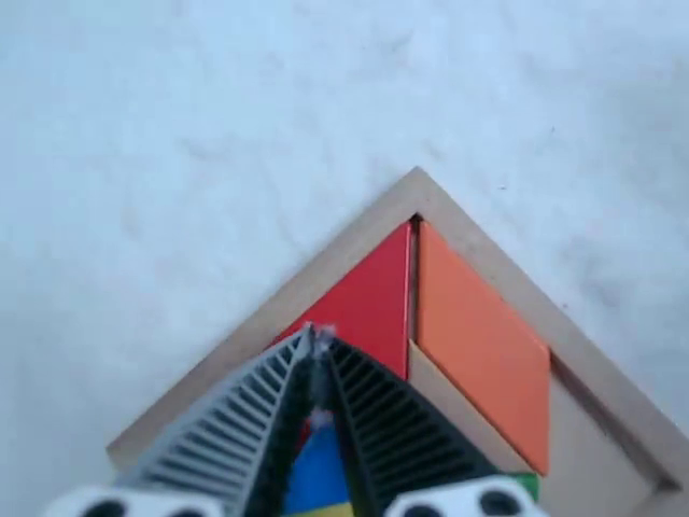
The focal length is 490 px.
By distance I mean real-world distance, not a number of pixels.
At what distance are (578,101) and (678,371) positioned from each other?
7.6 cm

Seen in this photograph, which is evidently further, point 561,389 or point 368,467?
point 561,389

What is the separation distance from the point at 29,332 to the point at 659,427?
169 millimetres

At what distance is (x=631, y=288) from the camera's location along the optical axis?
13.0 centimetres

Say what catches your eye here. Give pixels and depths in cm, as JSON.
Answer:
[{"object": "tray floor", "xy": [587, 436], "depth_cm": 12.6}]

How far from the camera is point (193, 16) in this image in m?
0.140

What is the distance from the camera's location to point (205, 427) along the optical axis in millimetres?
95

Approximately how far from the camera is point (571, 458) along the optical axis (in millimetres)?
127

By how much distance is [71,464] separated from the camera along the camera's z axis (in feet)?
0.447

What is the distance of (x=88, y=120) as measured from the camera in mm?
140

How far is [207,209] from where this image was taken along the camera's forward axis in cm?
13.7

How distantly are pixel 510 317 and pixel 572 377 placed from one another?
0.072 ft

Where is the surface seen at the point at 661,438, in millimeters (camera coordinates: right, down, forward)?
(82, 47, 122)

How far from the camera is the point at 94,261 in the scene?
0.454ft

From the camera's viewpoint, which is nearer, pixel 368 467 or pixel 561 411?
pixel 368 467

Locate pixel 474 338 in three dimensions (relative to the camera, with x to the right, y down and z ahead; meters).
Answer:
(0.036, 0.022, 0.123)

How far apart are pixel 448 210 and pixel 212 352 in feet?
0.239

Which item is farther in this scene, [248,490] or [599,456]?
[599,456]
